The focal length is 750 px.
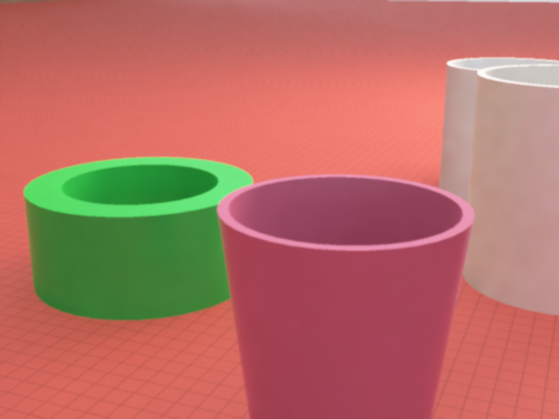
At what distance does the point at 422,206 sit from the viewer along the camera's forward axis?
0.224m

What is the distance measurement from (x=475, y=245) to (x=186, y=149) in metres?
0.353

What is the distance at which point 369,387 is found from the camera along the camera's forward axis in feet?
0.619

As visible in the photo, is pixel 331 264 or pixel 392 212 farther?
pixel 392 212

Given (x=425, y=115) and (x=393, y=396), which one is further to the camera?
(x=425, y=115)

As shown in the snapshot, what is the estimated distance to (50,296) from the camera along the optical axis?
343mm

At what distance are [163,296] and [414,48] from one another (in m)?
1.346

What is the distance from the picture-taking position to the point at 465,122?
19.33 inches

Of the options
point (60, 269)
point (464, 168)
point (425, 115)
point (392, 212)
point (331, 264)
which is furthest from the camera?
point (425, 115)

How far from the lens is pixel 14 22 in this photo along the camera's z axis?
98.53 inches

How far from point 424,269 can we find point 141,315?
18.2 cm

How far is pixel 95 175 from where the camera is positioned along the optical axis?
39.4 cm

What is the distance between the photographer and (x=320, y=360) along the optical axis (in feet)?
0.610

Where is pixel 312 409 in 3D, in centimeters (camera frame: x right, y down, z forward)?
(0.8, 5.1, 19.3)

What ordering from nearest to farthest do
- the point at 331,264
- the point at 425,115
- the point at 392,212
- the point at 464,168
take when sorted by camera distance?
the point at 331,264, the point at 392,212, the point at 464,168, the point at 425,115

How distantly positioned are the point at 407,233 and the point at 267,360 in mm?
63

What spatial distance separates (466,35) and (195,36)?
0.694 m

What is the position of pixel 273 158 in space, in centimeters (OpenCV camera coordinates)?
(-0.5, -4.3, 62.7)

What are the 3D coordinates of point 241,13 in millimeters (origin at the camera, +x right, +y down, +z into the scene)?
(-155, -801, 3073)

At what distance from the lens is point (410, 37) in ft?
6.060

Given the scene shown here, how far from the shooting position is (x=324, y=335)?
0.183 metres

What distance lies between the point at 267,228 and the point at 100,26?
7.194 ft

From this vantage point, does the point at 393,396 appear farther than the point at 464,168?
No
